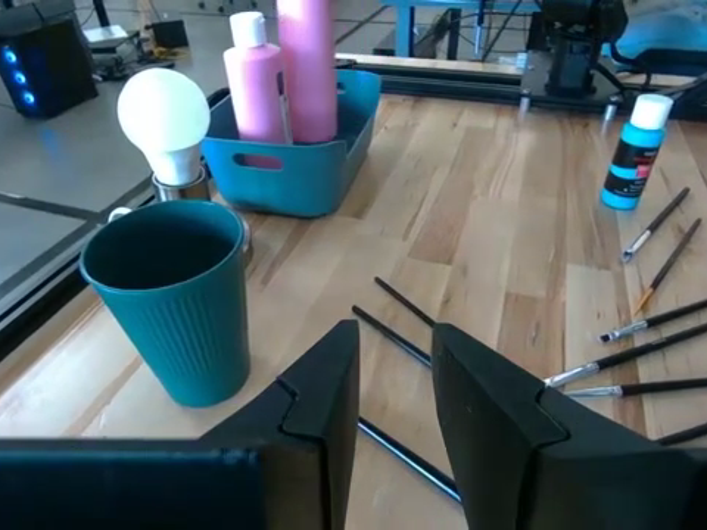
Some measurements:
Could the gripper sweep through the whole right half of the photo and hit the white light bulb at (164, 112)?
no

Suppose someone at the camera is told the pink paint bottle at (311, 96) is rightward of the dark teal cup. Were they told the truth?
yes

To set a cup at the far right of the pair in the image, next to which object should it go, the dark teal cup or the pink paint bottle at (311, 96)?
the pink paint bottle

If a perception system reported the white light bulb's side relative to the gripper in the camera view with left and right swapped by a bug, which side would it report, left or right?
right

